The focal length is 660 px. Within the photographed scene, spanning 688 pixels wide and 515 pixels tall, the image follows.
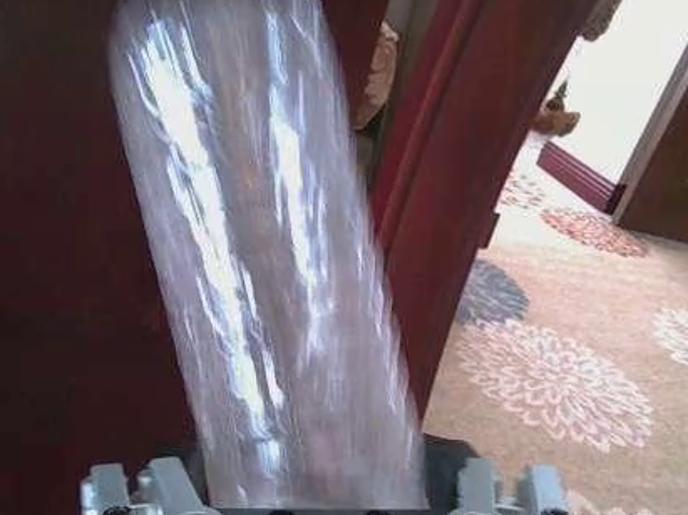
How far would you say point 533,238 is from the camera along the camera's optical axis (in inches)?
65.42

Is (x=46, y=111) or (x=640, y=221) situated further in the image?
(x=640, y=221)

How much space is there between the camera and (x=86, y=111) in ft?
2.18

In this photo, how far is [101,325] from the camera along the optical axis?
0.76 m

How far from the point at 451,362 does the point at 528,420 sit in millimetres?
149

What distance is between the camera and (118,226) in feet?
2.38

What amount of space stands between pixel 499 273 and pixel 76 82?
980 mm

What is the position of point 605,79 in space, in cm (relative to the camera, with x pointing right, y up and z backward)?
(78.7, 53.9, -210.3)

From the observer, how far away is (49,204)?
696 mm

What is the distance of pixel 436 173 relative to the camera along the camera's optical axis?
15.16 inches

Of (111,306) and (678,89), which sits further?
(678,89)

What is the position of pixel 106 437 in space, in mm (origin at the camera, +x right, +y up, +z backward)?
(-233, -176, -613)

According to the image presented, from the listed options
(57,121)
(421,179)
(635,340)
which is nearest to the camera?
(421,179)

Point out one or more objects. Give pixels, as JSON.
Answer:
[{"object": "clear plastic bottle", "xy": [258, 316]}]

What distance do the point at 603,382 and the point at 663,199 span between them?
3.153ft

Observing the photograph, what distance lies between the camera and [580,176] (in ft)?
6.95

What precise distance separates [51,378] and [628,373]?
0.95m

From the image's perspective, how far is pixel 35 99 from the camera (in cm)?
64.8
